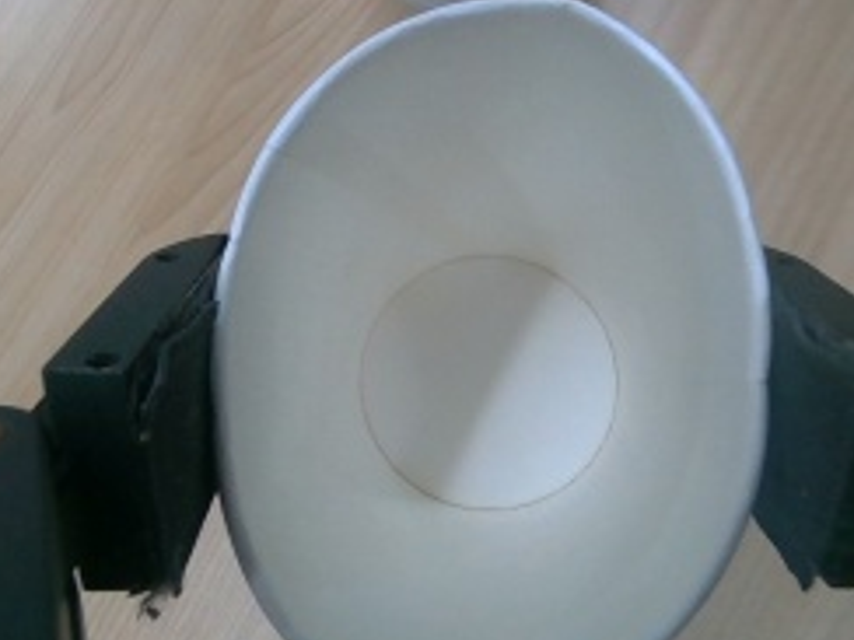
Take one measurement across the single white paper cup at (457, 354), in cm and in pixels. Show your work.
Physical size ≈ 6.4 cm
Edge pixels: (218, 354), (764, 354)
Size in the image = 764 − 218 = 546 px
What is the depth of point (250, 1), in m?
0.248
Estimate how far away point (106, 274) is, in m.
0.237
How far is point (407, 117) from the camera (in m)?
0.104
